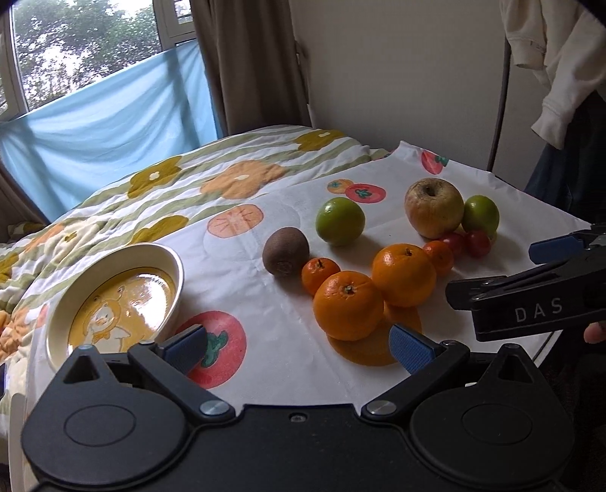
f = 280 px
Of point (92, 189) and point (235, 365), the camera is farther from point (92, 189).
The distance between the lens and point (127, 305) is twenty-eight centimetres.
From point (252, 98) to point (127, 305) it is one hundred forty-two centimetres.
A straight line from point (109, 297) to point (325, 128) would be one hundred forty-three centimetres long.
